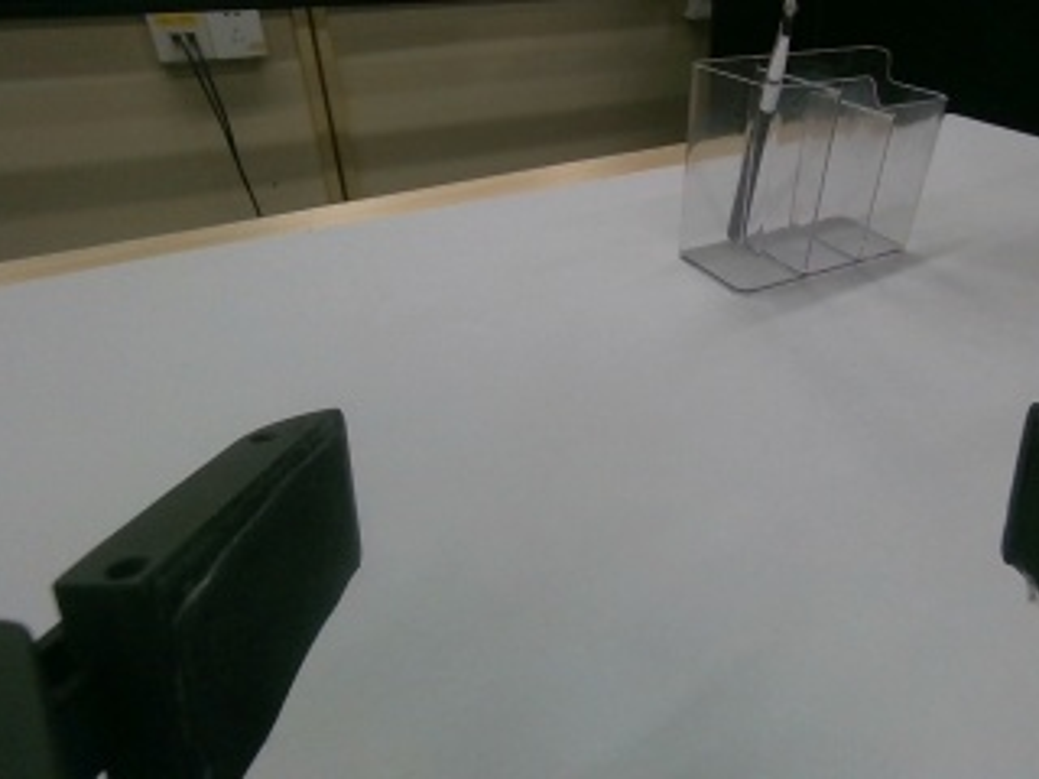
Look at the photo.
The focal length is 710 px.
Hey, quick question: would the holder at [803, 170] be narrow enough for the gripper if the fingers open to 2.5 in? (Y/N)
N
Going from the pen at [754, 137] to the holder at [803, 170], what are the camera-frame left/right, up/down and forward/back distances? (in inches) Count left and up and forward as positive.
[-1.0, -0.4, 0.6]
